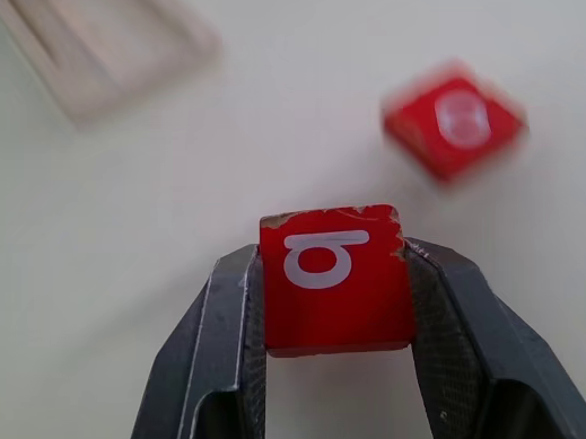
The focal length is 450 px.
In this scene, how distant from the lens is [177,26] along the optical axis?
0.186m

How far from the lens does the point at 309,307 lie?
93 mm

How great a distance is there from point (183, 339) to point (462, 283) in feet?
0.148

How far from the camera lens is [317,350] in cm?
9.1

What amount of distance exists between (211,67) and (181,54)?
0.015 meters

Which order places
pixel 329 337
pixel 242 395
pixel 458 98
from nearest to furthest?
pixel 242 395 < pixel 329 337 < pixel 458 98

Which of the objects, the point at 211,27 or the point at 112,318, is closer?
the point at 112,318

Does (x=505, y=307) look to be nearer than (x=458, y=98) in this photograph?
Yes

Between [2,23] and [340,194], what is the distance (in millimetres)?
167

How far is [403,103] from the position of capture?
0.468 ft

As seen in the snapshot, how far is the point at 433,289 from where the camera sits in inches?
3.04

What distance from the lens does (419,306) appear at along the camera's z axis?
8.5 centimetres

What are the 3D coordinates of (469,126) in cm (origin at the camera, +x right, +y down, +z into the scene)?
(5.2, -2.7, 13.2)

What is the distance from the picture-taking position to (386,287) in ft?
0.303

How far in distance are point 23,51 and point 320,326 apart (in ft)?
0.562

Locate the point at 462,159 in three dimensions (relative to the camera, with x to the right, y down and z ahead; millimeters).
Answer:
(48, -17, 127)

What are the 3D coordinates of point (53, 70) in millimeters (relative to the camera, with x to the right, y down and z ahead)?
(-93, -58, 173)

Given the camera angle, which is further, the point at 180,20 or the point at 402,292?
the point at 180,20

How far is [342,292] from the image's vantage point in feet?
0.306

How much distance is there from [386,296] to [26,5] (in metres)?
0.203

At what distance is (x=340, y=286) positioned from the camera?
9.4 cm

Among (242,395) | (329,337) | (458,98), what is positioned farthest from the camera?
(458,98)

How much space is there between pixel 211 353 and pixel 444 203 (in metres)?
0.089
